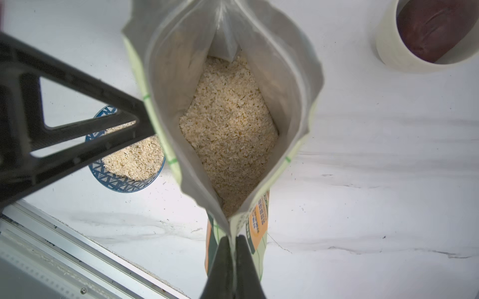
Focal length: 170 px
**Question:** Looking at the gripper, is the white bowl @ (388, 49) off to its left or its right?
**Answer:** Right

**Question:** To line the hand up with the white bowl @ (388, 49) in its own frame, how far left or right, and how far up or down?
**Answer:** 212 mm right, then 100 mm up

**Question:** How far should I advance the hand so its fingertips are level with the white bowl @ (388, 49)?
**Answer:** 202 mm

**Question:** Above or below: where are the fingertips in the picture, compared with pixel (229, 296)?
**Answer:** Above

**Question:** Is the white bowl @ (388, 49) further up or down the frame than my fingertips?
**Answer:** Up

